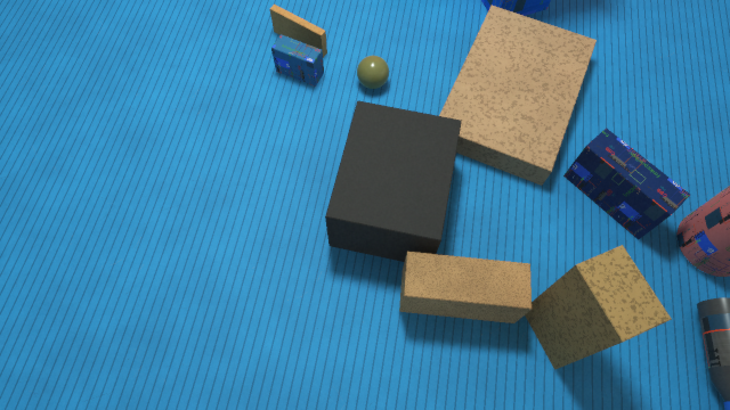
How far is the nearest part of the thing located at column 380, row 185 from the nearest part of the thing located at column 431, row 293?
6 mm
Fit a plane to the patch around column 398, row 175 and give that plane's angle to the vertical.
90 degrees
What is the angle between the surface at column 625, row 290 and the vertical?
90 degrees
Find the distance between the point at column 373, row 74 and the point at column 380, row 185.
174 mm
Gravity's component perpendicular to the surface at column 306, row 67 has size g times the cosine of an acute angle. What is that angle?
89 degrees
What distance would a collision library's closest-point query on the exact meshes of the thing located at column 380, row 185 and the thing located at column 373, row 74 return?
66 mm
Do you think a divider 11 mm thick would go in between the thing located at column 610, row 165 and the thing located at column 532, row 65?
Yes
